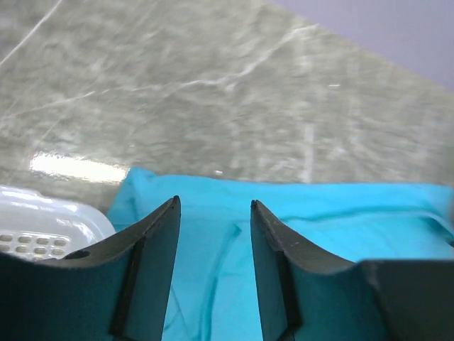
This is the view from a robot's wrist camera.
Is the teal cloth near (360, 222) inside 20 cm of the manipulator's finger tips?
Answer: No
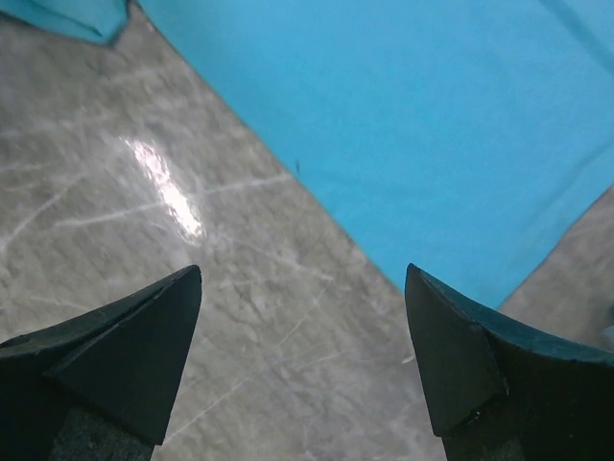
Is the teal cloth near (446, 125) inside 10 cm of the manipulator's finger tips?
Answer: No
